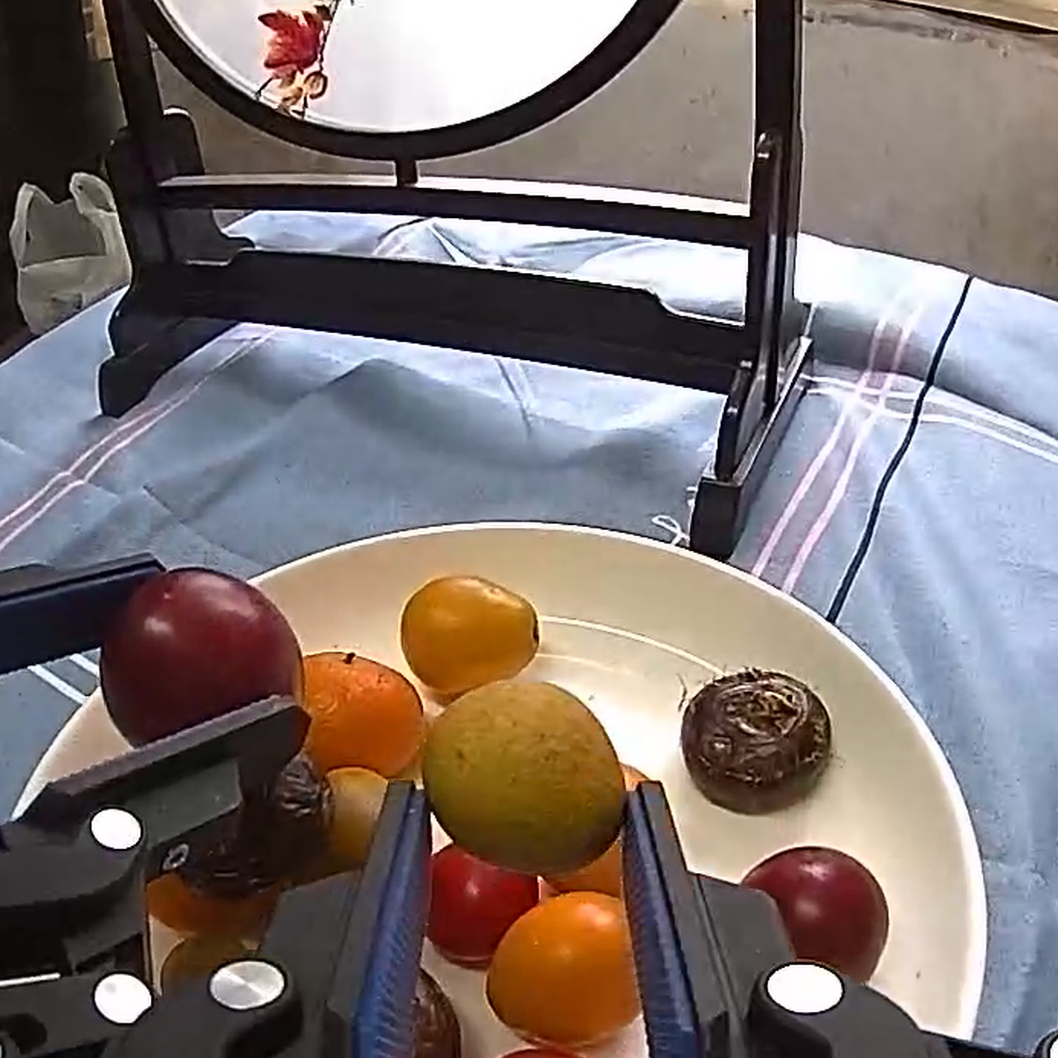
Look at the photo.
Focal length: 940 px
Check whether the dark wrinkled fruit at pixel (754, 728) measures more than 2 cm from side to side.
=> Yep
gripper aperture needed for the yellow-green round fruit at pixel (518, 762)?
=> 2.6 cm
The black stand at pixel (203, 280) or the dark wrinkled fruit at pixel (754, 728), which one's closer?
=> The dark wrinkled fruit
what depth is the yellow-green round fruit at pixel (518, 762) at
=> 11.5 cm
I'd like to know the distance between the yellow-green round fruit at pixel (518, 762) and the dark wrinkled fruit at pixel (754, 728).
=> 15.1 cm
